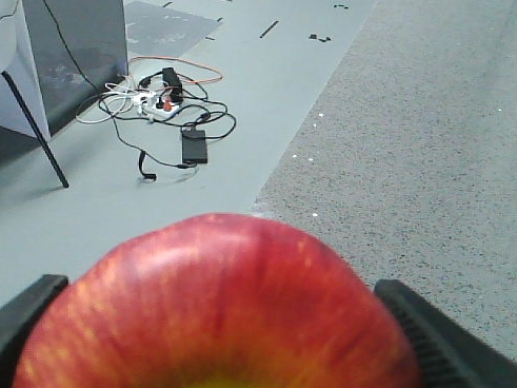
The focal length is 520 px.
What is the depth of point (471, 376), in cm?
8.0
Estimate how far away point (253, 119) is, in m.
2.342
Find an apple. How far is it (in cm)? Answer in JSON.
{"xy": [221, 333], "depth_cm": 8.5}
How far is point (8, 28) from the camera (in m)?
1.576
